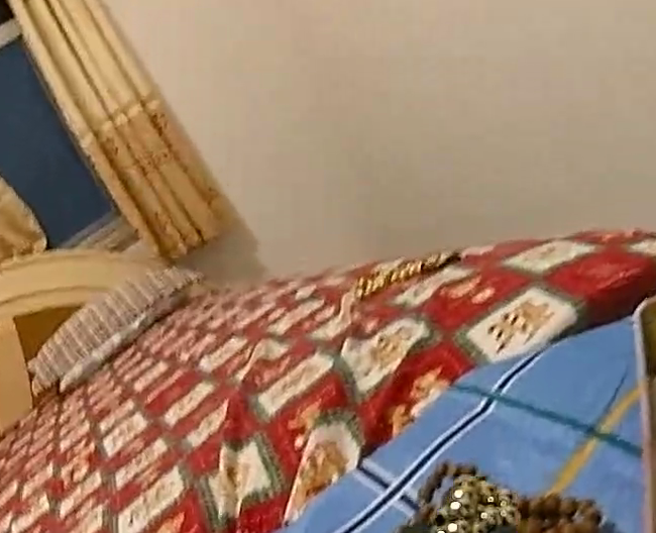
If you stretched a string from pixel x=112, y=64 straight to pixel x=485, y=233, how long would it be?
approximately 4.9 ft

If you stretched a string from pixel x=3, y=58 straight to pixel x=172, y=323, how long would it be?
approximately 4.6 ft

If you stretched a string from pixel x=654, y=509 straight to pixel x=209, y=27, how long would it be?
approximately 8.4 ft

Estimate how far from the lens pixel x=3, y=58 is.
approximately 6.9 ft

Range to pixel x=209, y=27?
approximately 7.9 ft

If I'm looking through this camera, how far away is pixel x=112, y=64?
approximately 7.1 ft

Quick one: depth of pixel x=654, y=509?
approximately 0.5 ft

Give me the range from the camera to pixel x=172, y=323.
approximately 5.3 ft

